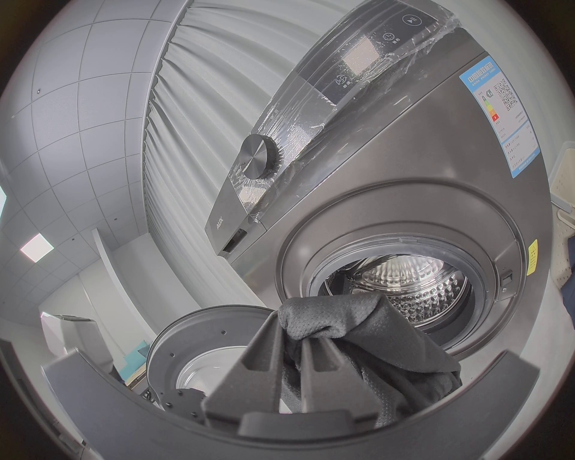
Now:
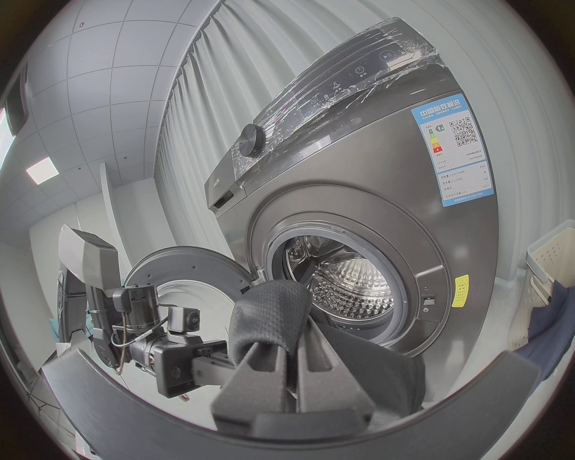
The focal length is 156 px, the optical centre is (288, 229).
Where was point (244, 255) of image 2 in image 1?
[277, 300]
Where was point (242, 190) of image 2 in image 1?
[259, 223]
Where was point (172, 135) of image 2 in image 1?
[157, 187]
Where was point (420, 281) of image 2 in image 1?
[499, 262]
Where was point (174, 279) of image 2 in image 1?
[203, 351]
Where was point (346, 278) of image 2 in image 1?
[389, 282]
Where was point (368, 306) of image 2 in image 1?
[427, 305]
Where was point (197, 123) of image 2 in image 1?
[178, 168]
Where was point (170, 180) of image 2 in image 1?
[166, 231]
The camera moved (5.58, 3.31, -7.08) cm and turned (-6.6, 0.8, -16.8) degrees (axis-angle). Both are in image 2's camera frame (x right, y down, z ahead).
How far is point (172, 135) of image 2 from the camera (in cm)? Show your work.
In image 1: (157, 187)
Lens distortion: too large to triangulate
Estimated depth ≈ 170.6 cm
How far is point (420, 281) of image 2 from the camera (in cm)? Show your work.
In image 1: (499, 262)
Lens distortion: too large to triangulate
Estimated depth ≈ 17.4 cm
